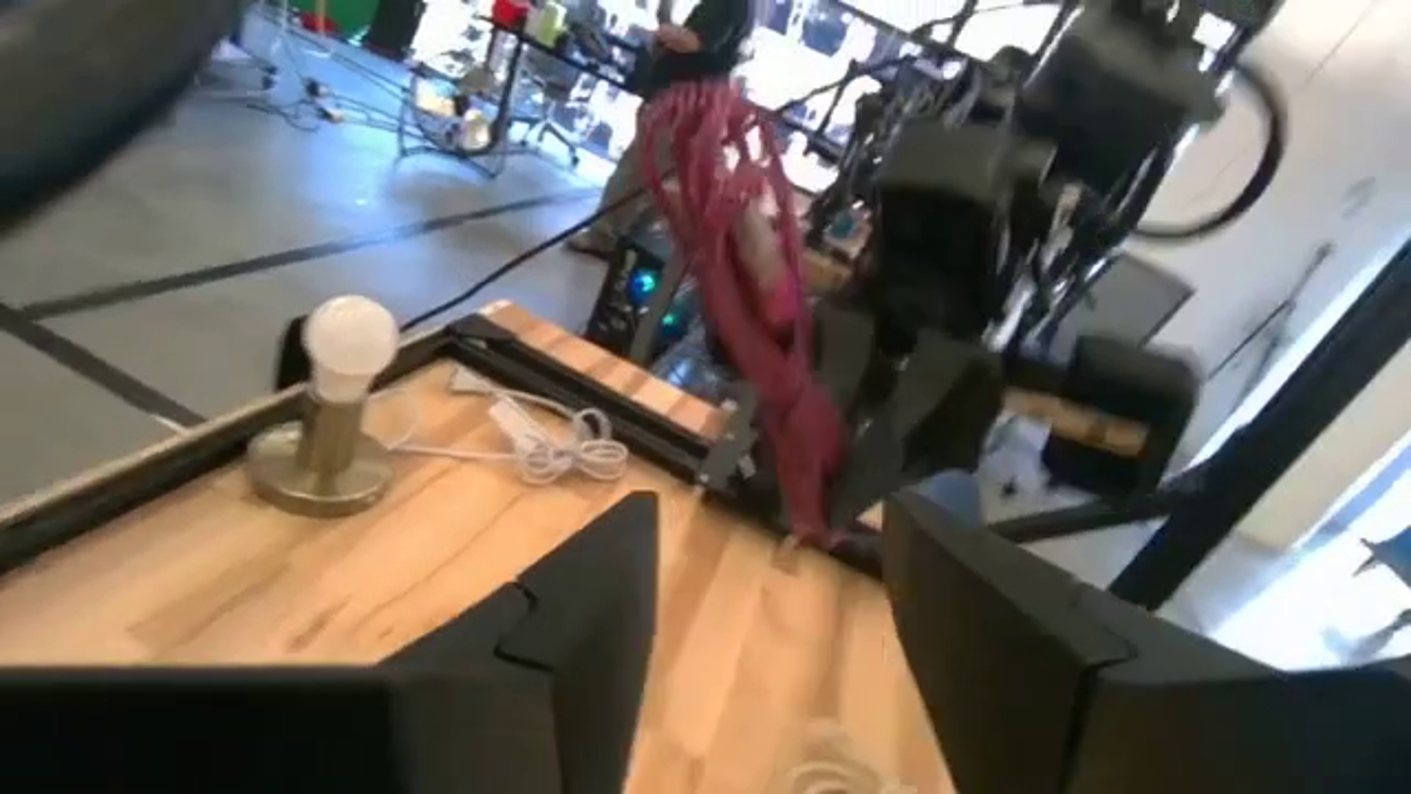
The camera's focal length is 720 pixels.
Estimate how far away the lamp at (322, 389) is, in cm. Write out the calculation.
Real span ≈ 15.5 cm
Endpoints: (317, 517), (327, 303)
Span in pixels = sqrt((327 - 317)^2 + (517 - 303)^2) = 214 px
Distance from the camera = focal length * real span / span in pixels = 720 * 15.5 / 214 = 52.1 cm
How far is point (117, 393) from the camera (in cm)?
172.9
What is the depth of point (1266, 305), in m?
3.836
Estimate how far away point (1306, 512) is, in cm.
379.4
